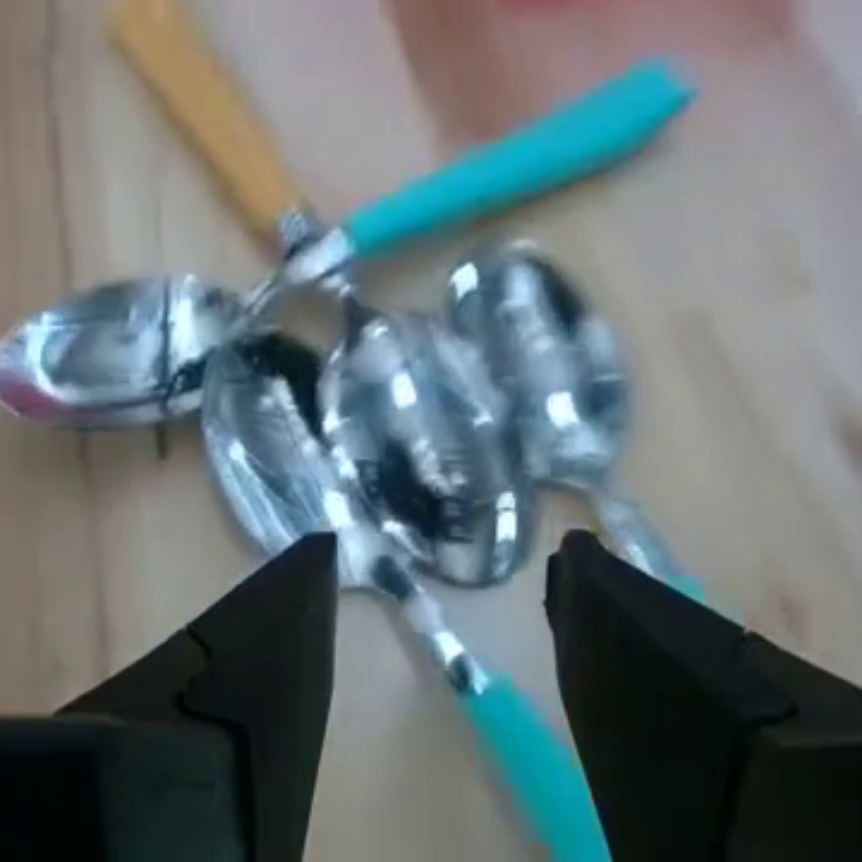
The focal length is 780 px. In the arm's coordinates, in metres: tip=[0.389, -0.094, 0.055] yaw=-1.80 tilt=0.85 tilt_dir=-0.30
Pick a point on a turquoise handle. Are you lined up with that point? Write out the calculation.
Turquoise handle: at (595, 130)
Spot straight below the gripper: (396, 652)
Offset right in the image ≈ 0.055 m
Offset up in the image ≈ 0.136 m
Image right, in the arm's axes = (cos(yaw), sin(yaw)) = (cos(-1.80), sin(-1.80)) = (-0.227, -0.974)
Image up, in the arm's axes = (-sin(yaw), cos(yaw)) = (0.974, -0.227)
Move = offset right · image right + offset up · image up = 0.055 · (-0.227, -0.974) + 0.136 · (0.974, -0.227) = (0.120, -0.084) m
Goal = tip + move = (0.389, -0.094) + (0.120, -0.084) = (0.509, -0.178) m
Distance to move = √(0.120² + (-0.084)²) = 0.146 m
Lined up (within 0.02 m)? 0.146 ≥ 0.02, so no
